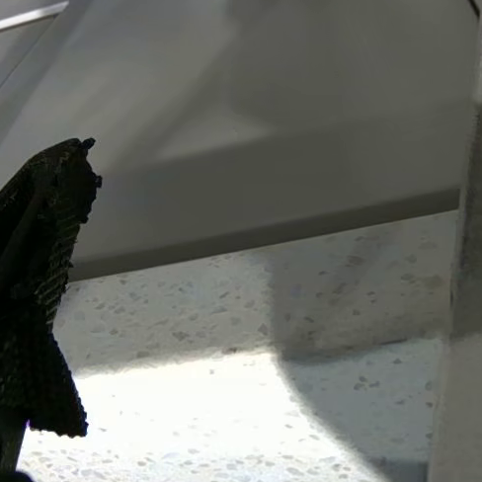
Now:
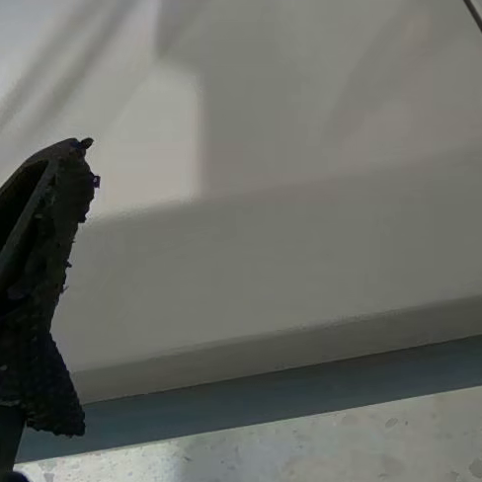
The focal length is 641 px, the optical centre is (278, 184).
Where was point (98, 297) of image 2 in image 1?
[165, 215]
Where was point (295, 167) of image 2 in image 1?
[323, 127]
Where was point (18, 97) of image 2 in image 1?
[111, 91]
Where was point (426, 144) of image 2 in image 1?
[428, 108]
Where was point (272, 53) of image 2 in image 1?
[313, 52]
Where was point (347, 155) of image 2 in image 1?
[364, 117]
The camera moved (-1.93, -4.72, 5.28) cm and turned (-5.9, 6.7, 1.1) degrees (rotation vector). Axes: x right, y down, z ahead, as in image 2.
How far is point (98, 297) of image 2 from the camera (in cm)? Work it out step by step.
Same point in image 1: (165, 215)
Lens distortion: small
Without the rotation = (165, 215) rotated by (5.9, -6.7, -1.1) degrees = (86, 152)
Shift in y = 152 - 297 = -145 px
Pixels from centre = 152 - 184 = -32 px
Depth = (focal length · move down - pixels from centre · move ahead) / shift = (641 · (-4.72) - (-32) · 5.28) / (-145) = (-3025.52 - (-168.96)) / (-145) = -2856.56 / (-145) = 19.7 cm
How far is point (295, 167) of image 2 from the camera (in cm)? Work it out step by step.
Same point in image 1: (323, 127)
Lens distortion: small
Without the rotation = (323, 127) rotated by (5.9, -6.7, -1.1) degrees = (246, 60)
Shift in y = 60 - 167 = -107 px
Pixels from centre = 60 - 184 = -124 px
Depth = (focal length · move down - pixels from centre · move ahead) / shift = (641 · (-4.72) - (-124) · 5.28) / (-107) = (-3025.52 - (-654.72)) / (-107) = -2370.8 / (-107) = 22.2 cm
